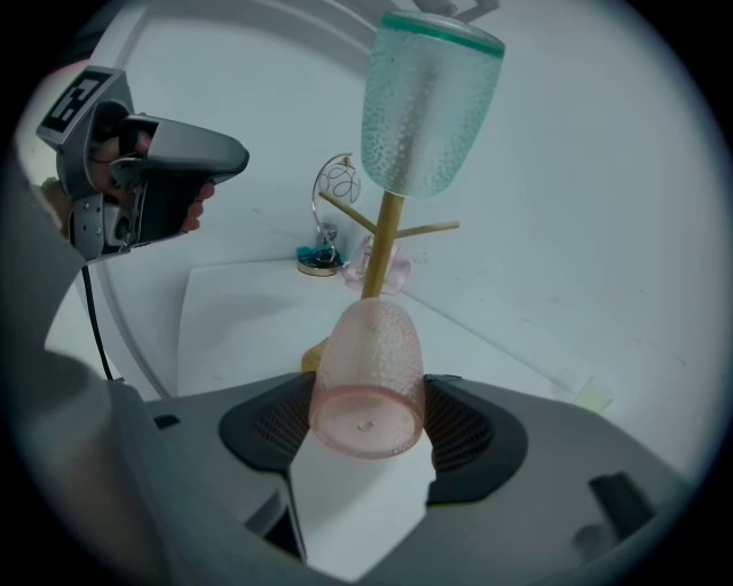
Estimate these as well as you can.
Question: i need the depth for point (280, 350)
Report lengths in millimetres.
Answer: I'd say 260mm.

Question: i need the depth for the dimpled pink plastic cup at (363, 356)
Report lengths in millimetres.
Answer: I'd say 84mm.

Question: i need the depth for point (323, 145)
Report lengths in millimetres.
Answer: I'd say 518mm.

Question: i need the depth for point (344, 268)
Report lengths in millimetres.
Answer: I'd say 633mm.

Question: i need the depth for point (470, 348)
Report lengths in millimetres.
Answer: I'd say 381mm.

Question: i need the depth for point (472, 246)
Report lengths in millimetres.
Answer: I'd say 420mm.

